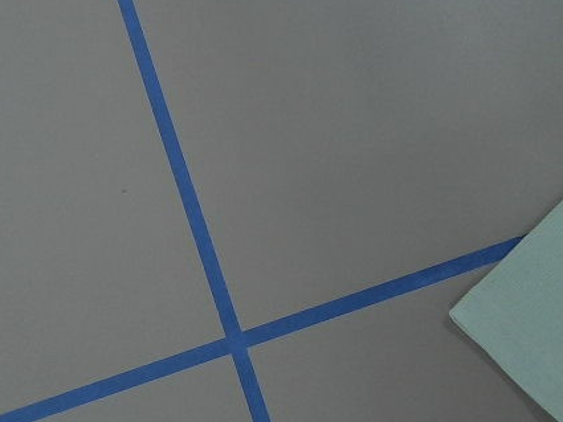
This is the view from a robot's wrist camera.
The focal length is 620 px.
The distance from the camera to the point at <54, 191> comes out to 38.8 centimeters.
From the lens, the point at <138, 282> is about 38.2 centimeters away.
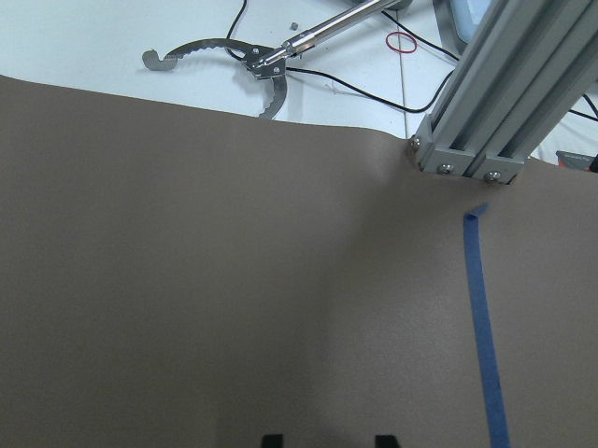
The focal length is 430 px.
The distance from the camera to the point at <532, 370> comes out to 22.9 centimeters.
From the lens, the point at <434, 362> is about 22.4 centimeters away.
